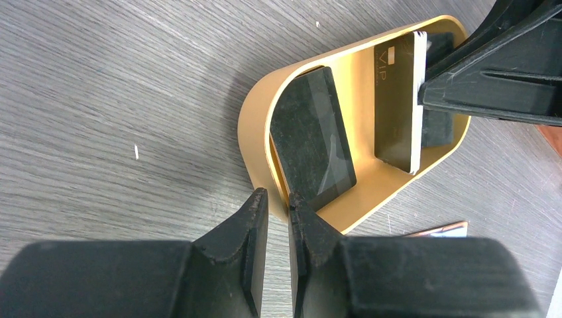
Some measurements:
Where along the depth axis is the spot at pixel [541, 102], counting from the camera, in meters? around 0.165m
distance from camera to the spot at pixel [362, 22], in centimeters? around 21.0cm
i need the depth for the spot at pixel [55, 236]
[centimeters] around 13.2cm
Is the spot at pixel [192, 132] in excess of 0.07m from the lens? yes
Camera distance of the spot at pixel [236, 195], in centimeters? around 17.8cm
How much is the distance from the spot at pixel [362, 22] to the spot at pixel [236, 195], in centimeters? around 15.5cm
